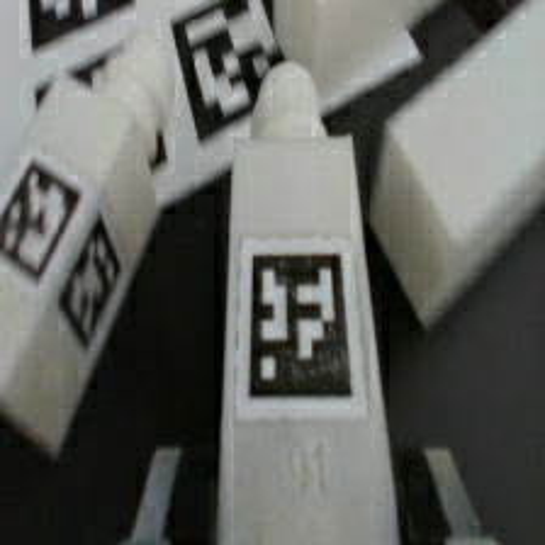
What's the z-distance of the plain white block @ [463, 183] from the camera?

In this image, the depth of the plain white block @ [463, 183] is roughly 112 mm.

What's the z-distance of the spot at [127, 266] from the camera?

In this image, the depth of the spot at [127, 266] is roughly 136 mm.

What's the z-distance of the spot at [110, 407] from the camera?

In this image, the depth of the spot at [110, 407] is roughly 126 mm.

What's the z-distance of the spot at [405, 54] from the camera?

In this image, the depth of the spot at [405, 54] is roughly 171 mm.

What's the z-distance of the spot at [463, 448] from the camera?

In this image, the depth of the spot at [463, 448] is roughly 120 mm.

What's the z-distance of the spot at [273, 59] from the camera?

In this image, the depth of the spot at [273, 59] is roughly 172 mm.

